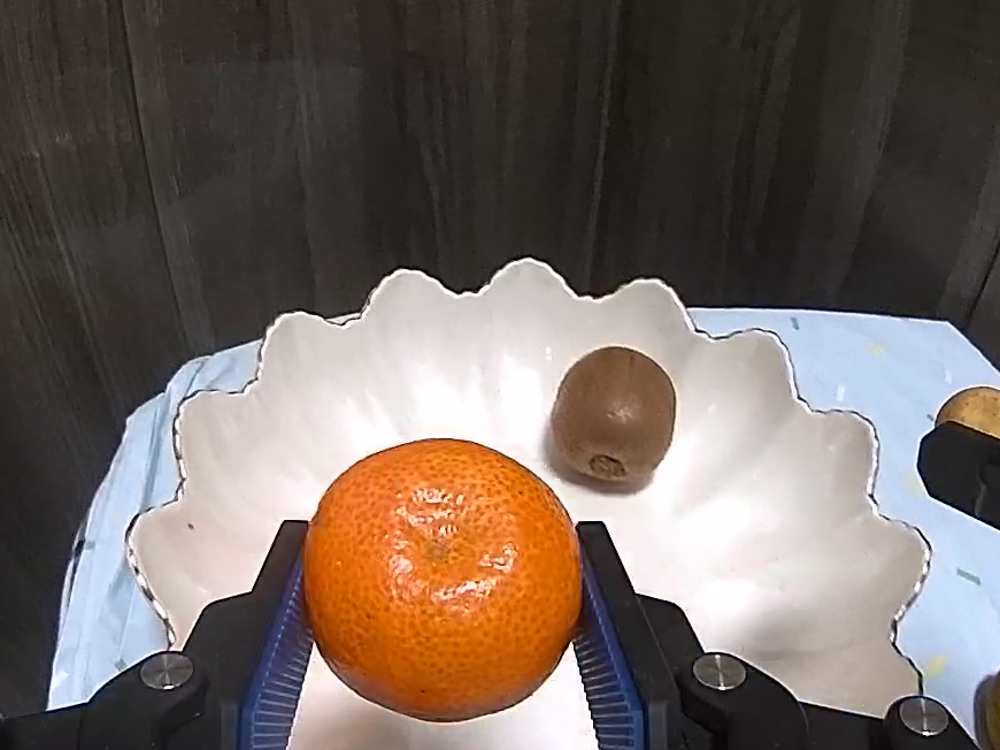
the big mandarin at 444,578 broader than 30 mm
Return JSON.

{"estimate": true}

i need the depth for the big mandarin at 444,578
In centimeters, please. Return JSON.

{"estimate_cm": 9.2}

